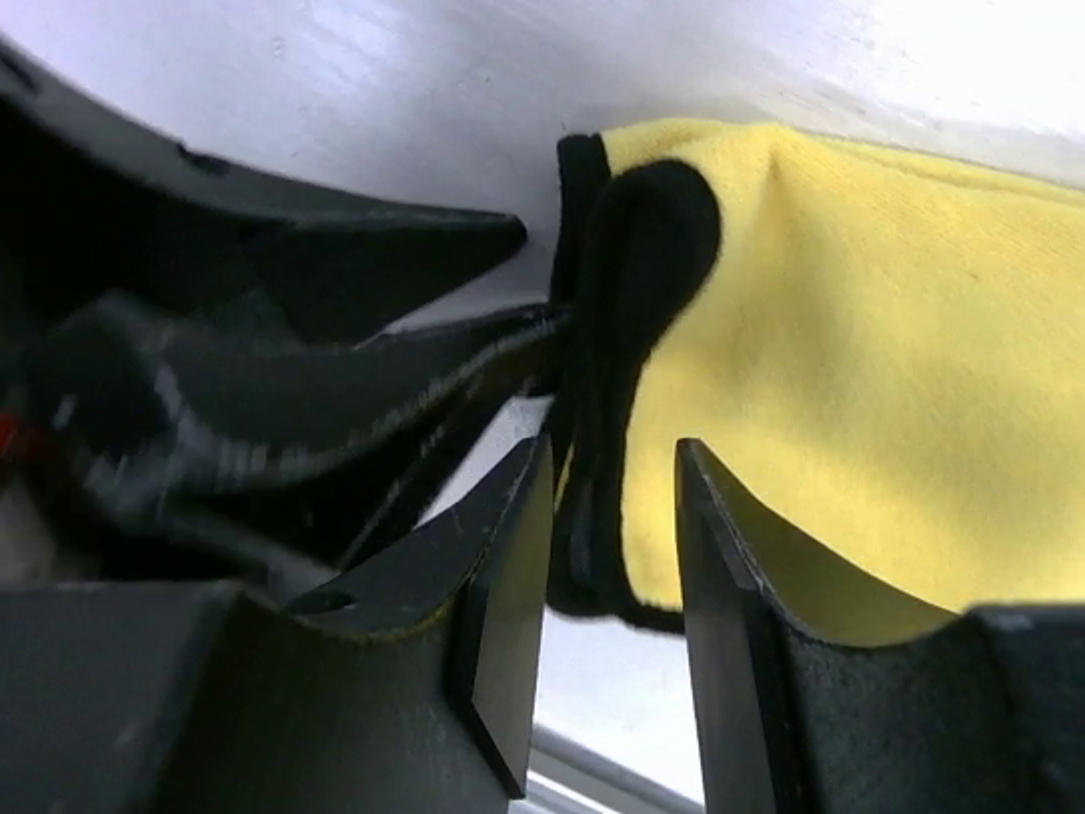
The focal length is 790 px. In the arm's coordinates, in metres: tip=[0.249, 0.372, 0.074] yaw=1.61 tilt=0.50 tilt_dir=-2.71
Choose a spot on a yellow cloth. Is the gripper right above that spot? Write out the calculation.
Yellow cloth: at (955, 365)
Going straight down, the gripper lands at: (644, 381)
Error right in the image ≈ 0.066 m
Error up in the image ≈ 0.009 m
Image right, in the arm's axes = (cos(yaw), sin(yaw)) = (cos(1.61), sin(1.61)) = (-0.039, 0.999)
Image up, in the arm's axes = (-sin(yaw), cos(yaw)) = (-0.999, -0.039)
Move = error right × image right + error up × image up = 0.066 × (-0.039, 0.999) + 0.009 × (-0.999, -0.039) = (-0.012, 0.066) m
New position = tip + move = (0.249, 0.372) + (-0.012, 0.066) = (0.237, 0.438) m
Distance to move = √((-0.012)² + 0.066²) = 0.067 m
Lined up (within 0.02 m)? 0.067 ≥ 0.02, so no
